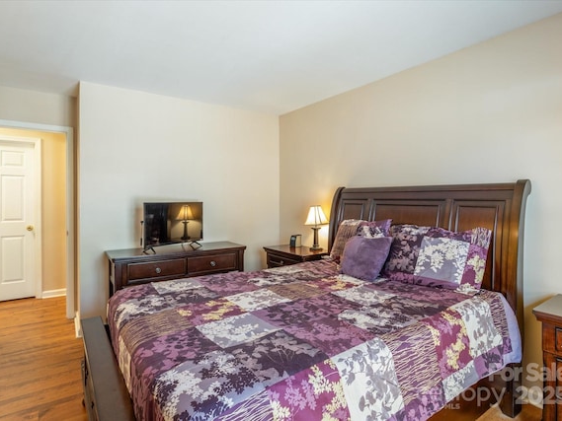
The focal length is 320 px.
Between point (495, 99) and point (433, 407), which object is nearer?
point (433, 407)

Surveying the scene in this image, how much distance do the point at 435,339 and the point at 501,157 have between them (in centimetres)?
157

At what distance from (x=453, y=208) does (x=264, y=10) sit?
1940mm

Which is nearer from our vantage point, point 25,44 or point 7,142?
point 25,44

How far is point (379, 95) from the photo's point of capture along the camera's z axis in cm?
316

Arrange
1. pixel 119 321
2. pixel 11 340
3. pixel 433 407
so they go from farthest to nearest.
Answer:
pixel 11 340 → pixel 119 321 → pixel 433 407

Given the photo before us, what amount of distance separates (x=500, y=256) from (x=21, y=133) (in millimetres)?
5545

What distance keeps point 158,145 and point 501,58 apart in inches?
128

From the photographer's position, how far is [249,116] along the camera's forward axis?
4.30m

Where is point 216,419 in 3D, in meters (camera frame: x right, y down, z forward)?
(-0.18, 0.59, 0.89)

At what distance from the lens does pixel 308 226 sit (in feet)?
13.3

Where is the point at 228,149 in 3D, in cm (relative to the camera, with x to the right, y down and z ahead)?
(-68, -79, 413)

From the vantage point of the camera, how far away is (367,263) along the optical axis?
2.38 metres

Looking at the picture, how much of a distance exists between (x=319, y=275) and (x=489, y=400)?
4.36ft

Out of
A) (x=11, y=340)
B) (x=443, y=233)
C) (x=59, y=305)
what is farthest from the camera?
(x=59, y=305)

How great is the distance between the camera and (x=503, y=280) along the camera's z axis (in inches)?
83.9

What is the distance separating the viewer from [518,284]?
2.09 metres

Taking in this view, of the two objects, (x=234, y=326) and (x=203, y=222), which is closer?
(x=234, y=326)

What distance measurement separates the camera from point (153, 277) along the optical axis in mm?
3082

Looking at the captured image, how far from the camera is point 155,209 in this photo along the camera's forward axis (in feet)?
10.6

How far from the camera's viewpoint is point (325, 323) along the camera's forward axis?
1.52 m

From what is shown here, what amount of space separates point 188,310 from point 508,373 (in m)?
2.05

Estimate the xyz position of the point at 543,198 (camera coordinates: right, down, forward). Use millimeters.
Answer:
(1733, -78, 2142)
